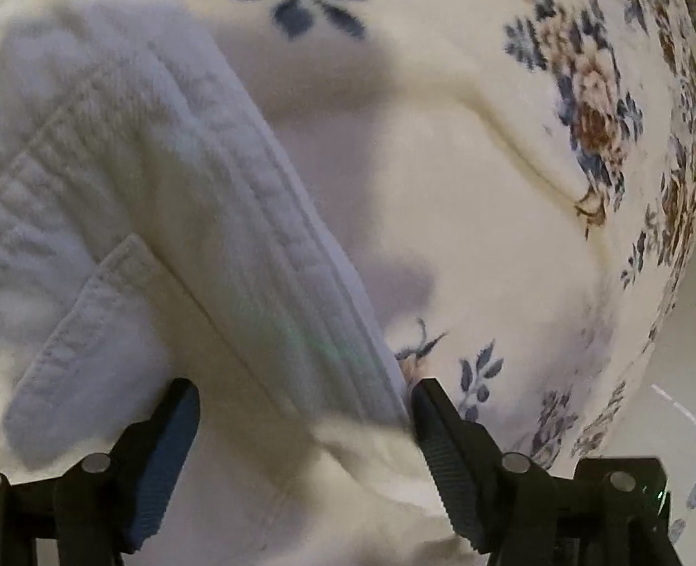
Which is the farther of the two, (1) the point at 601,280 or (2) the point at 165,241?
(1) the point at 601,280

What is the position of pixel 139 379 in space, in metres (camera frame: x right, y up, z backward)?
(-0.062, -0.029, -0.104)

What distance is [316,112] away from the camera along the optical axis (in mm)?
117

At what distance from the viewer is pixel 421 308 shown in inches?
6.78

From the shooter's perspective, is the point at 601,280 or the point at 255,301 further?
the point at 601,280

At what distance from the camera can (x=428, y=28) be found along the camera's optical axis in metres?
0.131

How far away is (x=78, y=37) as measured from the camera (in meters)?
0.063

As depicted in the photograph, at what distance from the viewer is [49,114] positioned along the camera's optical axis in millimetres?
66

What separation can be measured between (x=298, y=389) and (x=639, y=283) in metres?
0.495

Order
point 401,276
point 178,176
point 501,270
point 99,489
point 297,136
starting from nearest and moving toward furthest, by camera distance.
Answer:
1. point 99,489
2. point 178,176
3. point 297,136
4. point 401,276
5. point 501,270

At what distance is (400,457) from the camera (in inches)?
4.99

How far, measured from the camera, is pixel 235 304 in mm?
102

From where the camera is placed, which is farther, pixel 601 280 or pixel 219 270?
pixel 601 280

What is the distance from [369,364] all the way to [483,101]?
0.130 meters

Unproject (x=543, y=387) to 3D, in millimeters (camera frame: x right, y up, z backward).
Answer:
(165, -87, -295)

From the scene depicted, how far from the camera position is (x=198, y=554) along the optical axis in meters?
0.141

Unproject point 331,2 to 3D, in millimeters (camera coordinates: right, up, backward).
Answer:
(-3, 92, -107)

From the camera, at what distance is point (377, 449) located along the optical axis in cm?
12.5

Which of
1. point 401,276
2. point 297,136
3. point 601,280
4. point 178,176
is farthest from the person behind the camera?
point 601,280

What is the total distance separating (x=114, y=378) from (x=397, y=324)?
0.112 m

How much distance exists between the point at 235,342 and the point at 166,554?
11.3 cm

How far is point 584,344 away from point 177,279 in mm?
364

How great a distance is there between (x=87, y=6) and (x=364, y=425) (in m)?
0.141
